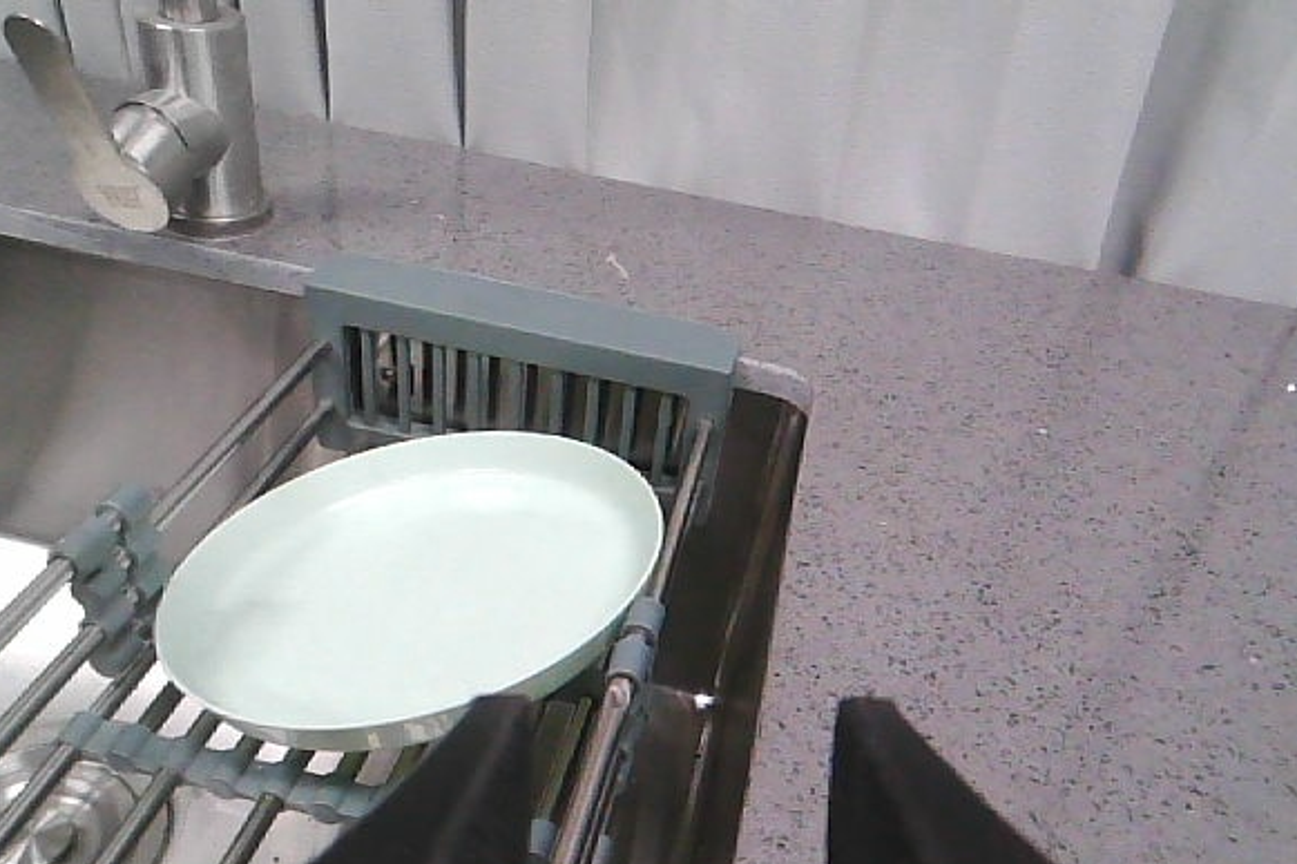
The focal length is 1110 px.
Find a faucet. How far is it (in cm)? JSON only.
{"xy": [170, 161], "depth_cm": 46.4}
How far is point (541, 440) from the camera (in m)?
0.47
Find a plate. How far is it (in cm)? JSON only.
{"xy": [429, 574], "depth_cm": 43.2}
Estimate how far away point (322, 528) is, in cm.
45.5
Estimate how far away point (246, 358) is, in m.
0.52
